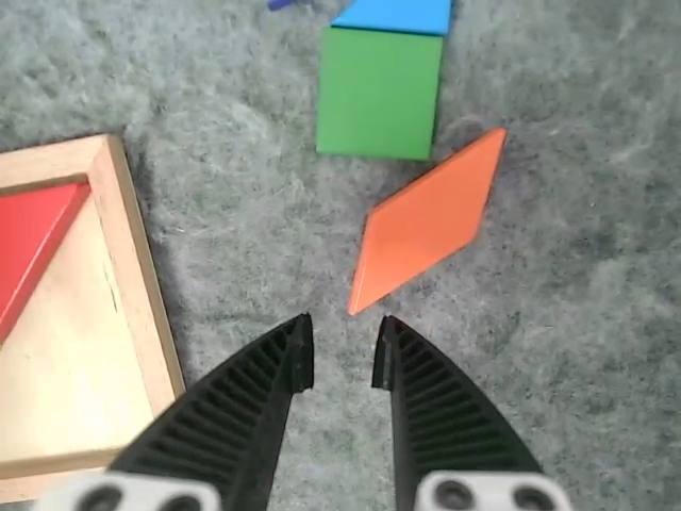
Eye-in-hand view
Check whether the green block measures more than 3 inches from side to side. No.
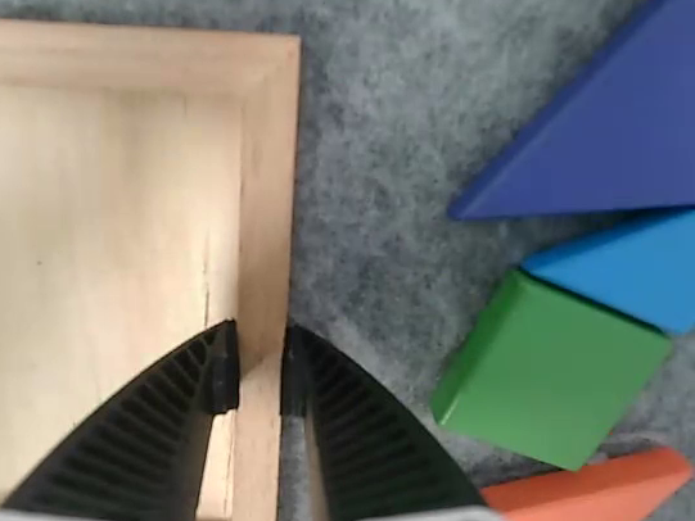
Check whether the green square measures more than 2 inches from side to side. No.
